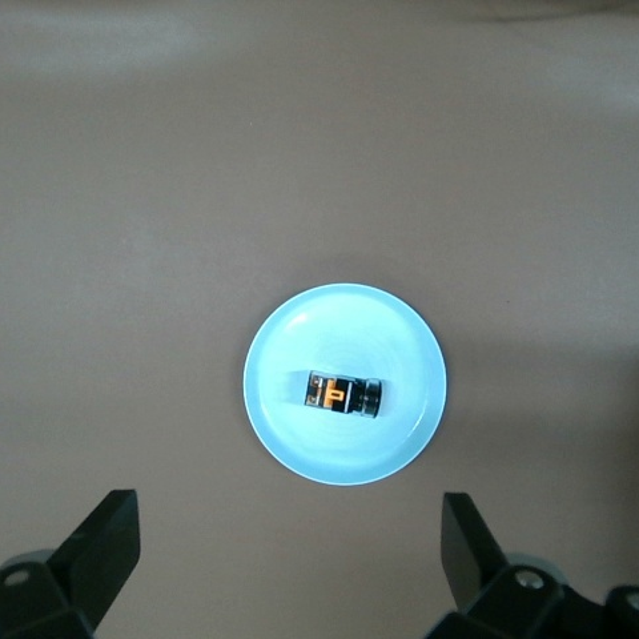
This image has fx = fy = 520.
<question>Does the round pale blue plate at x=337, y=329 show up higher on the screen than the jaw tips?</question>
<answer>Yes</answer>
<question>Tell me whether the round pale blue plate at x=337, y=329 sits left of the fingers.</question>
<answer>No</answer>
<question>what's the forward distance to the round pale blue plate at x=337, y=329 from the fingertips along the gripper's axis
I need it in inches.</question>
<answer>13 in</answer>
